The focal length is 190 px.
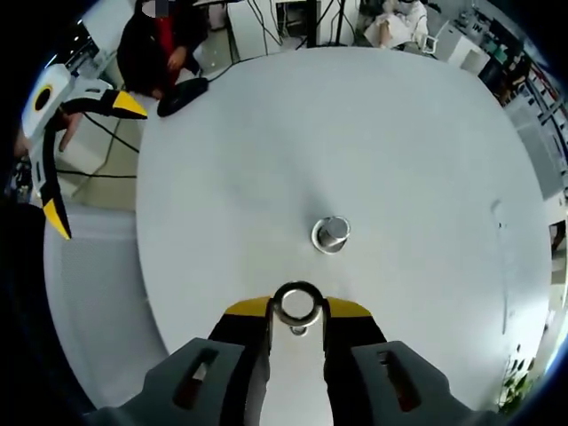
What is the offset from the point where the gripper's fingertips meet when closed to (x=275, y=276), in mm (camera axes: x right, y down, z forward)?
(-20, 1, 65)

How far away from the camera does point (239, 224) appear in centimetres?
20.6

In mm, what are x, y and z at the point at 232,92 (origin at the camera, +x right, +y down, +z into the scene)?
(-99, -210, 258)

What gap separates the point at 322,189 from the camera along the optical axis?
0.210 metres

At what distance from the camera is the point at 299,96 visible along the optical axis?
0.808 ft

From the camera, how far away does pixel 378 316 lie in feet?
0.570

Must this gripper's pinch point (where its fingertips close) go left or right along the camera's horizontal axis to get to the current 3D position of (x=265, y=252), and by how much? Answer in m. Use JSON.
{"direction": "left", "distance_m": 0.031}

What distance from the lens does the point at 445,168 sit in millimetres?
210

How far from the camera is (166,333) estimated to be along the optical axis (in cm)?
17.7

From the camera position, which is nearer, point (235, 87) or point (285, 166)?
point (285, 166)

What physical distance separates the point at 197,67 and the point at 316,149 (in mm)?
979

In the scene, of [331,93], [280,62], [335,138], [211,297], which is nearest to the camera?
[211,297]

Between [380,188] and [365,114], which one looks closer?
[380,188]

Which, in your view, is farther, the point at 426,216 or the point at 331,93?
the point at 331,93

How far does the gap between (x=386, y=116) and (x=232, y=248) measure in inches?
11.22

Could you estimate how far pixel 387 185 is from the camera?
0.680ft

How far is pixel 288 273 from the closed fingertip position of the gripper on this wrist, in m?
0.066

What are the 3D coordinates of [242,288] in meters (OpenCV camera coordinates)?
(-0.052, 0.078, 0.189)

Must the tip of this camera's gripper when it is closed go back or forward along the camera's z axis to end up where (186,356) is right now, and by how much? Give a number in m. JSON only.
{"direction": "back", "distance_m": 0.082}

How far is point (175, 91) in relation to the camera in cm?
23.9

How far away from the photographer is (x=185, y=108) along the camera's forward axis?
25.9cm

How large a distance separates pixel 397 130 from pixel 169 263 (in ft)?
1.202

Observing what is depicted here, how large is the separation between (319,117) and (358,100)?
80mm

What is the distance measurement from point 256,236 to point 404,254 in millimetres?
171

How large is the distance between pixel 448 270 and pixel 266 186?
263 mm

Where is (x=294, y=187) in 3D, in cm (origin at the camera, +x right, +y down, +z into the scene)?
(0.4, -3.3, 21.2)

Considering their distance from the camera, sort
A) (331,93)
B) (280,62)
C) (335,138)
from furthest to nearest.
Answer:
(280,62) → (331,93) → (335,138)
